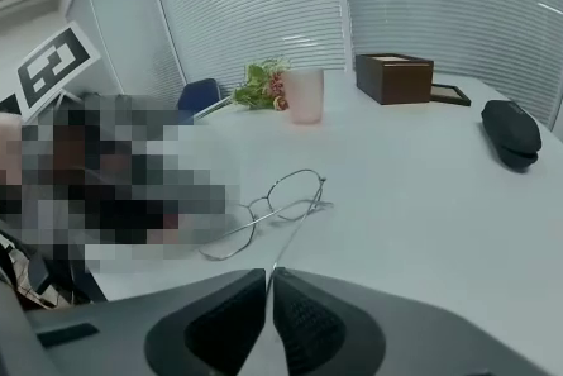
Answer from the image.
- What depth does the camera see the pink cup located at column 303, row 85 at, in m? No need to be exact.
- The depth is 0.30 metres.
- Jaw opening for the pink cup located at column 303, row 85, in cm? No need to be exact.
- My estimate is 7 centimetres.
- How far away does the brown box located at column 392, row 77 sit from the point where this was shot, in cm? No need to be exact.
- Estimated at 34 centimetres.
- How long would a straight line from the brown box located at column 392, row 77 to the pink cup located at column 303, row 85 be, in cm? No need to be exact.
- Straight line: 21 centimetres.
